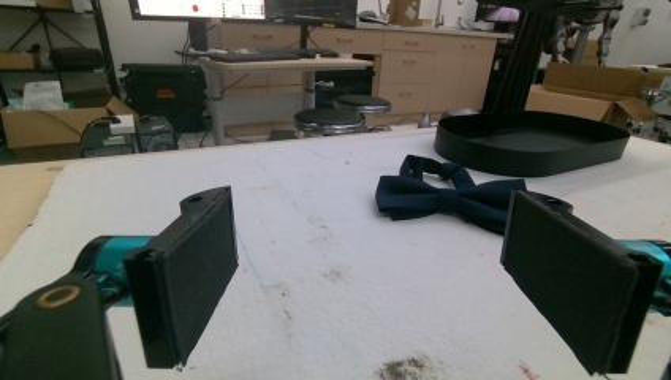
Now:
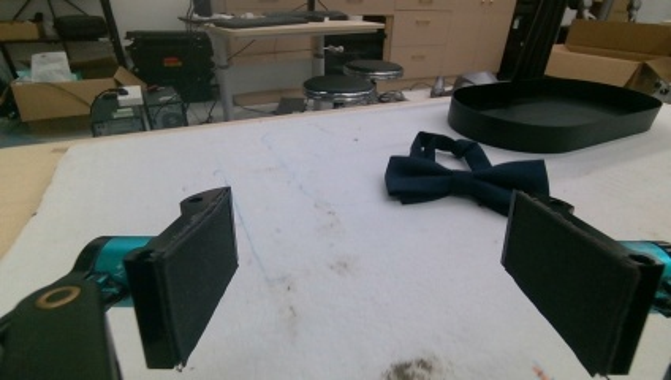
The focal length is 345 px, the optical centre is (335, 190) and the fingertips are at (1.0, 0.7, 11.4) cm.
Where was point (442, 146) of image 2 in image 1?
[429, 169]
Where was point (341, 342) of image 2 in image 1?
[335, 343]
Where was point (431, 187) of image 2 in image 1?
[419, 204]
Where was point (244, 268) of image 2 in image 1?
[240, 275]
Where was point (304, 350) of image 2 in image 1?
[299, 350]
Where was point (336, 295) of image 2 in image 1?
[330, 300]
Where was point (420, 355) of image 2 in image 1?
[411, 354]
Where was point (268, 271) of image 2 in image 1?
[263, 279]
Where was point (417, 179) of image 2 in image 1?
[406, 196]
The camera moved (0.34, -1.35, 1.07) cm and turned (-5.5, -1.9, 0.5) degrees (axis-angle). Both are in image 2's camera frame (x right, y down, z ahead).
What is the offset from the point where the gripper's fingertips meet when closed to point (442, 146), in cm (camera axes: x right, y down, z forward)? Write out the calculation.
Same point in image 1: (429, 169)
Lens distortion: small
With the camera's turn undone = (429, 169) rotated by (5.5, 1.9, -0.5) degrees = (442, 134)
Disparity in y = 134 - 146 = -12 px
Pixels from centre = 134 - 190 = -56 px
Depth = (focal length × move down - pixels from centre × move ahead) / disparity = (345 × (-1.35) - (-56) × 1.07) / (-12) = (-465.75 - (-59.92)) / (-12) = -405.83 / (-12) = 33.8 cm
Right of the camera = (x - centre x) × depth / focal length = (442 - 335) × 33.8 / 345 = 10.5 cm
Down from the camera = (y - centre y) × depth / focal length = (146 - 190) × 33.8 / 345 = -4.3 cm
From the fingertips = (right, down, depth) - fingertips = (10.5, -4.3, 33.8) - (1.0, 0.7, 11.4) = (9.5, -5.0, 22.4) cm
Between the fingers? no
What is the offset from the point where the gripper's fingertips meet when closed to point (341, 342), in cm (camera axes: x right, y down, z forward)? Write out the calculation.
Same point in image 1: (335, 343)
Lens distortion: small
With the camera's turn undone = (335, 343) rotated by (5.5, 1.9, -0.5) degrees = (347, 305)
Disparity in y = 305 - 342 = -37 px
Pixels from centre = 305 - 190 = 115 px
Depth = (focal length × move down - pixels from centre × move ahead) / disparity = (345 × (-1.35) - 115 × 1.07) / (-37) = (-465.75 - 123.05) / (-37) = -588.8 / (-37) = 15.9 cm
Right of the camera = (x - centre x) × depth / focal length = (341 - 335) × 15.9 / 345 = 0.3 cm
Down from the camera = (y - centre y) × depth / focal length = (342 - 190) × 15.9 / 345 = 7.0 cm
From the fingertips = (right, down, depth) - fingertips = (0.3, 7.0, 15.9) - (1.0, 0.7, 11.4) = (-0.7, 6.3, 4.5) cm
Between the fingers? no
